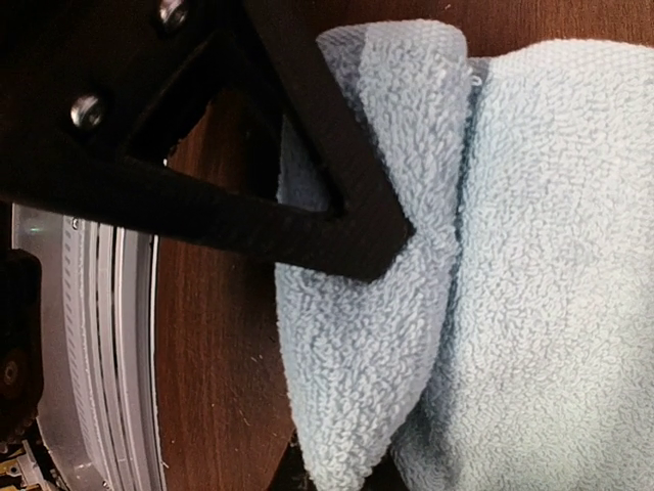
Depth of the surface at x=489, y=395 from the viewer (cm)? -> 7.7
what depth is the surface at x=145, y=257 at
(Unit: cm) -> 16.8
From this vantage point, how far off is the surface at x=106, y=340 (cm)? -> 20.0
